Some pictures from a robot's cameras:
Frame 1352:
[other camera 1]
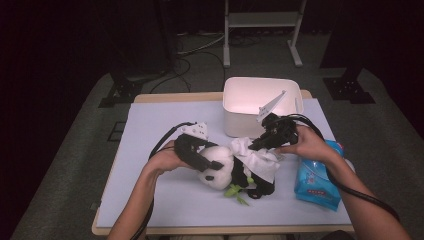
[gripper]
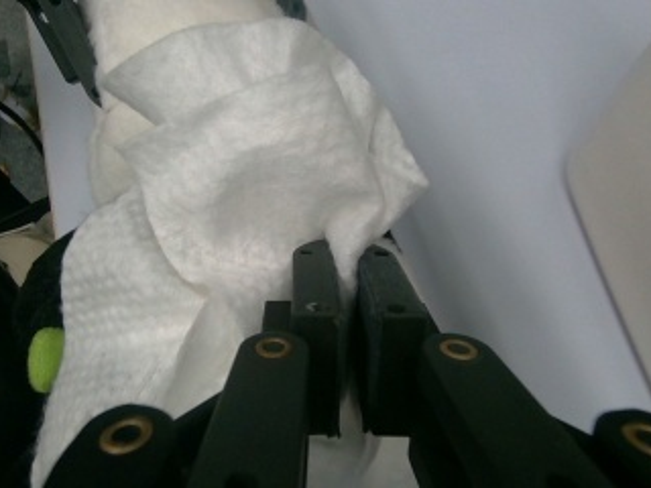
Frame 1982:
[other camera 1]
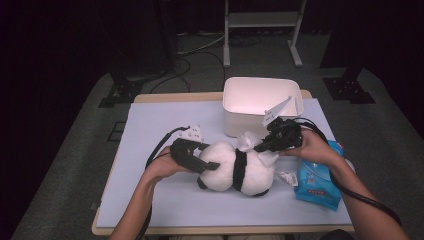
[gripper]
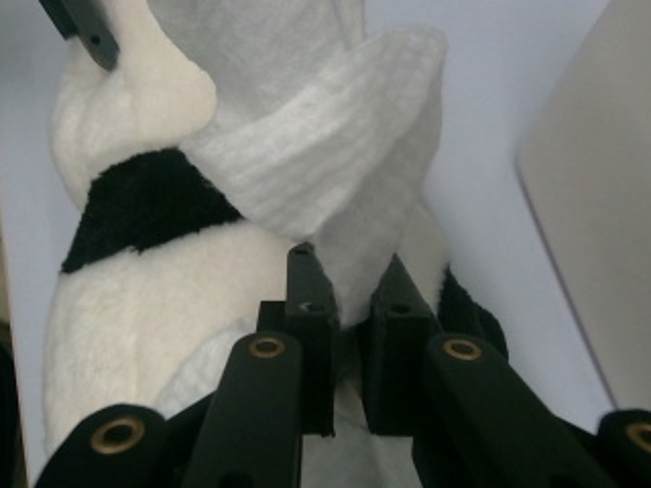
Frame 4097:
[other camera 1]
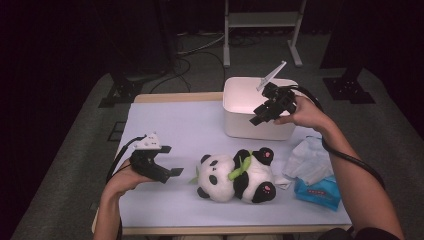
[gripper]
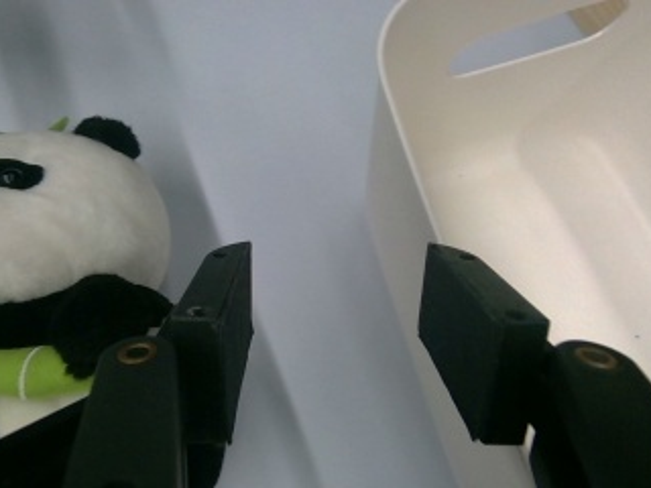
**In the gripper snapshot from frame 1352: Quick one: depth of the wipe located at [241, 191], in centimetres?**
11.4 centimeters

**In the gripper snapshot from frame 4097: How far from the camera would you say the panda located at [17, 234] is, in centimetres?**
17.4 centimeters

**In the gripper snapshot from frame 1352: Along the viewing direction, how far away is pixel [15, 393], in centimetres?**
31.1 centimeters

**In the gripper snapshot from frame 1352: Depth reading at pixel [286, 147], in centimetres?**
11.4 centimeters

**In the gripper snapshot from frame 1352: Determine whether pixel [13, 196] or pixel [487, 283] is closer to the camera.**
Pixel [487, 283]

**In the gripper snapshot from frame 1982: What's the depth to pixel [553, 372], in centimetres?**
23.4 centimeters

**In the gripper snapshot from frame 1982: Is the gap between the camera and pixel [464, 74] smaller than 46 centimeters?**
Yes

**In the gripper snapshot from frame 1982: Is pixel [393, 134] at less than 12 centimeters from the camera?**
Yes

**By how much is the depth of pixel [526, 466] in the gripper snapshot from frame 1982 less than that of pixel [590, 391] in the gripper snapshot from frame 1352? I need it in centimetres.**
18.2 centimeters

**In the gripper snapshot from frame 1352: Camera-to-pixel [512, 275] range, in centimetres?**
25.2 centimeters

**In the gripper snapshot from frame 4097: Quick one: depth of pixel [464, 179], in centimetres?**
29.3 centimeters

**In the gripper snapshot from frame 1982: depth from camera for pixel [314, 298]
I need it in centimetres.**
8.3 centimeters

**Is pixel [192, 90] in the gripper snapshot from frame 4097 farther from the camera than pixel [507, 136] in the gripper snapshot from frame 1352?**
Yes

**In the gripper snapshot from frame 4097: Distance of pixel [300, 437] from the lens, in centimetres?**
25.0 centimeters

